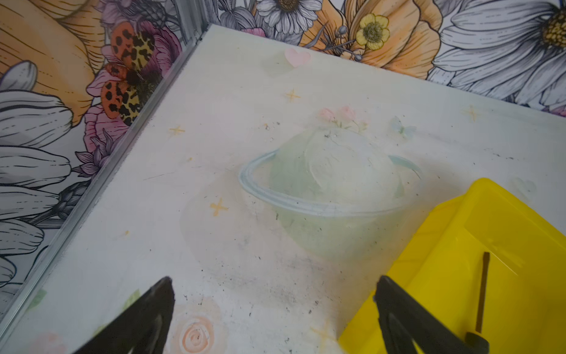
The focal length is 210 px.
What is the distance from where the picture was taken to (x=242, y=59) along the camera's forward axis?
1.303ft

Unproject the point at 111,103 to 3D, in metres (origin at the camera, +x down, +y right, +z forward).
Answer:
(-0.106, -0.262, 0.306)

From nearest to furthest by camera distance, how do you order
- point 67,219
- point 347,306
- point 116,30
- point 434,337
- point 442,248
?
point 434,337
point 442,248
point 347,306
point 67,219
point 116,30

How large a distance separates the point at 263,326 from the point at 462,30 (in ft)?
1.665

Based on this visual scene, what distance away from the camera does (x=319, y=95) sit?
1.214 feet

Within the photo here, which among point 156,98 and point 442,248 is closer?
point 442,248

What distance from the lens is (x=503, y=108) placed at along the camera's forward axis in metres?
0.391

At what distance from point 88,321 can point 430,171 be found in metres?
0.472

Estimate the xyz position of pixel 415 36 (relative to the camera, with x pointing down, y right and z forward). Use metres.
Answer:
(-0.234, 0.236, 0.369)

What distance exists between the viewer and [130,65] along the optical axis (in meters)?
0.322

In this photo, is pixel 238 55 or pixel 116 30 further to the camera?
pixel 238 55

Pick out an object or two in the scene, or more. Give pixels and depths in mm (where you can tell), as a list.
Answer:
- table [193,174]: 293 mm
- bin [450,250]

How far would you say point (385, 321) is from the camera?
0.091 metres

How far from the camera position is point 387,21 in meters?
0.363

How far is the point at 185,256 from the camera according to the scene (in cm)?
24.3

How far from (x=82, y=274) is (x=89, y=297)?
0.027 meters

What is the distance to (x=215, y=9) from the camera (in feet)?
1.417

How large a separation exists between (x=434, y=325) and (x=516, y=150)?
0.458 meters
